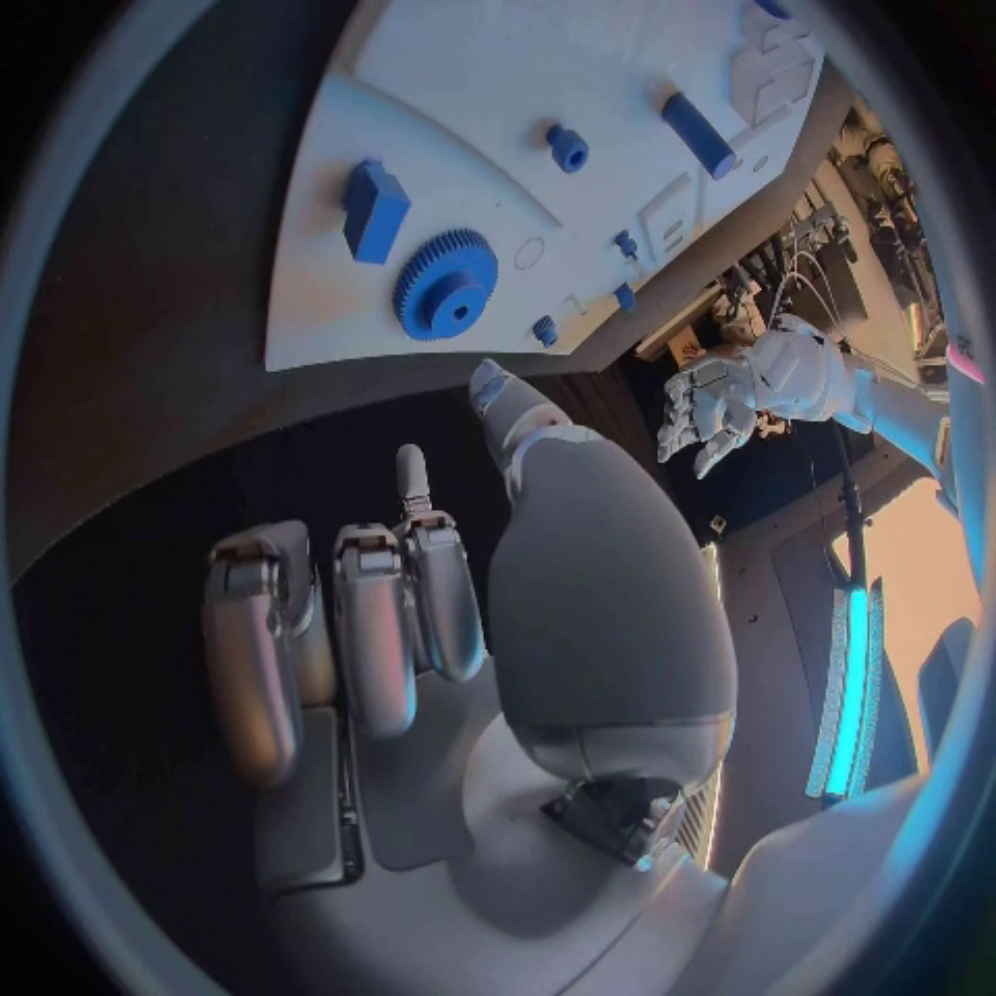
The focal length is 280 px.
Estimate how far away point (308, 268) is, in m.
0.087
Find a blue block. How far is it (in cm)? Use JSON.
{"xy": [376, 208], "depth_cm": 6.3}
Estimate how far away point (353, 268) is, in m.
0.102
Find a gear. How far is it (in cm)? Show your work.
Location: (447, 283)
Edge pixels: (404, 328), (486, 246)
Size in the image = sqrt((486 - 404)**2 + (328 - 246)**2) = 116 px
Physical size ~ 5.5 cm
Depth = focal length * physical size / size in the image = 280 * 5.5 / 116 = 13.3 cm
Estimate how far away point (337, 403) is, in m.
0.198
